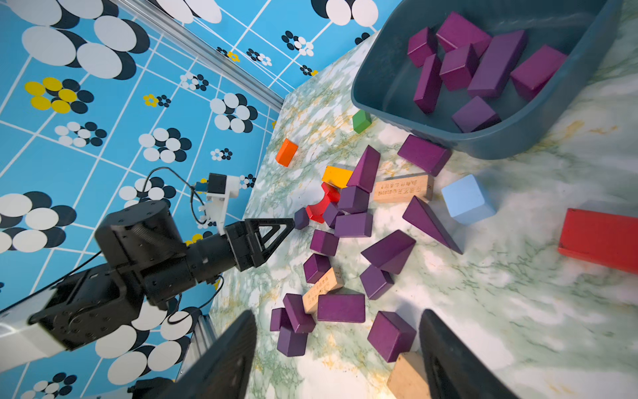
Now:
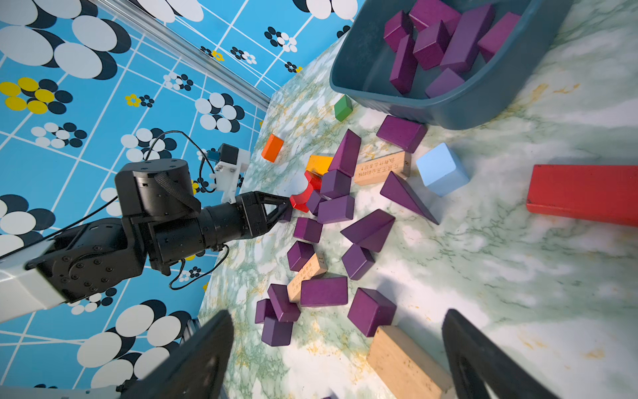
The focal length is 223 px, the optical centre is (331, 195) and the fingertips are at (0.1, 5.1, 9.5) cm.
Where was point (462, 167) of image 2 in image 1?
[488, 199]
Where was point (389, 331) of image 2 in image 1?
[410, 358]
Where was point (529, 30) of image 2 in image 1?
[571, 75]
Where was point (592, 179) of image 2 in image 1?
[631, 232]
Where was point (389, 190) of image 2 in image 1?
[411, 216]
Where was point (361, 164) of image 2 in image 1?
[380, 182]
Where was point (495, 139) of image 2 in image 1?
[525, 173]
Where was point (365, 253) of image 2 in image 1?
[385, 275]
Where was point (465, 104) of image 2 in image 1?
[496, 140]
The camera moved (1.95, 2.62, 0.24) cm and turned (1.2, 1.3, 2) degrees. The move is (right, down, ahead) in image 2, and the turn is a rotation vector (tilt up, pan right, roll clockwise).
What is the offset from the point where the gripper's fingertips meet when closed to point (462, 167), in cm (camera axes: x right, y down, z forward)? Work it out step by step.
Match in image 1: (488, 199)
Lens distortion: small, but non-square pixels can throw off triangulation
Depth: about 19.3 cm
Right of the camera: about 11.3 cm
Down from the camera: about -2.2 cm
From the fingertips = (right, down, depth) - fingertips = (11.3, -2.2, 19.3) - (0.1, 5.1, 9.5) = (11.2, -7.3, 9.8) cm
Between the fingers? no
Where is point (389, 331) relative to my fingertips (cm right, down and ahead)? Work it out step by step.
Match in image 1: (410, 358)
Lens distortion: small
With the camera's turn undone = (410, 358) rotated by (-1.2, -1.3, -2) degrees = (411, 361)
Parallax in y = 361 - 331 = 30 px
Pixels from centre = 361 - 195 = 166 px
Depth = (focal length * move down - pixels from centre * move ahead) / parallax = (223 * 2.62 - 166 * 0.24) / 30 = (584.26 - 39.84) / 30 = 544.42 / 30 = 18.1 cm
Right of the camera: about 4.7 cm
Down from the camera: about 10.3 cm
From the fingertips = (right, down, depth) - fingertips = (4.7, 10.3, 18.1) - (0.1, 5.1, 9.5) = (4.6, 5.2, 8.6) cm
Between the fingers? no
